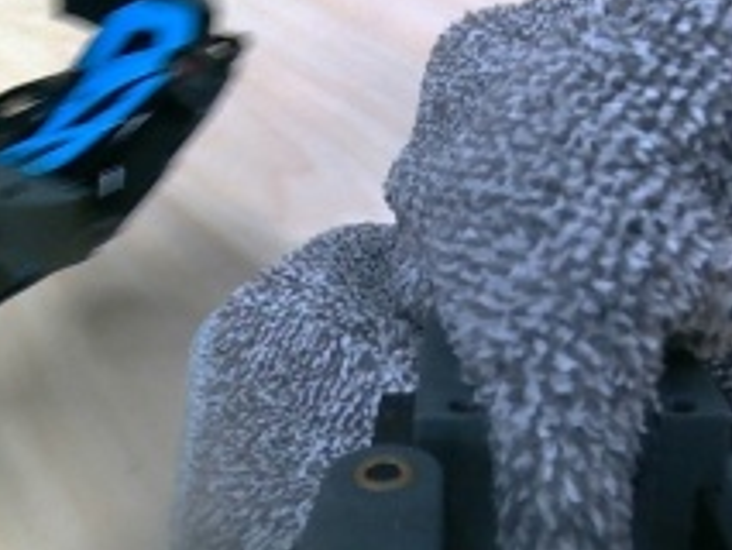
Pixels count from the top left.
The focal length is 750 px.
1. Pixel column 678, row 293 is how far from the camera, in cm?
7.5
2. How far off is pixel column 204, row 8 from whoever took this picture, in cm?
18.6
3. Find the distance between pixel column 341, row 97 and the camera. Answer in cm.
29.4
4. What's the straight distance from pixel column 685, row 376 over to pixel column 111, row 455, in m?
0.203
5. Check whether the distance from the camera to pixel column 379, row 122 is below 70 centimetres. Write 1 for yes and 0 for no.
1
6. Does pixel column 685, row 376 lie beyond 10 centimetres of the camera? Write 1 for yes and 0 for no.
0
